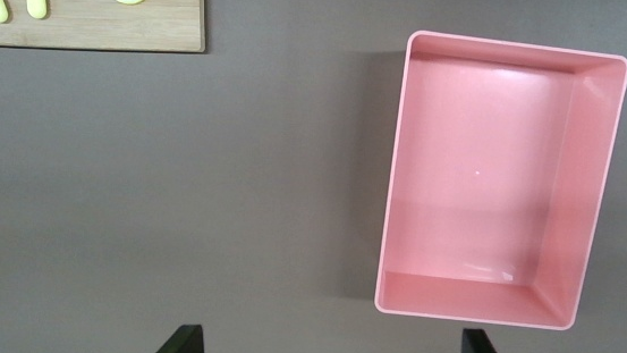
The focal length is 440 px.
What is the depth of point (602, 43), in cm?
55.6
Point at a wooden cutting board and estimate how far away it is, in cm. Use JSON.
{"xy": [125, 22], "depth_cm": 54.0}
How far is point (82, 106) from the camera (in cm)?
57.0
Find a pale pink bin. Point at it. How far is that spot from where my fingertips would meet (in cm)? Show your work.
Where the fingertips would meet: pixel (336, 336), depth: about 16.4 cm
Pale pink bin: pixel (498, 175), depth: about 58.5 cm
Forward = object depth - fingertip depth = 58.5 - 16.4 = 42.1 cm
Right of the fingertips: about 18.8 cm
Down from the fingertips: about -6.2 cm
Total distance = sqrt(forward^2 + right^2 + down^2) = sqrt(42.1^2 + 18.8^2 + (-6.2)^2) = 46.5 cm
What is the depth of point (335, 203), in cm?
59.5
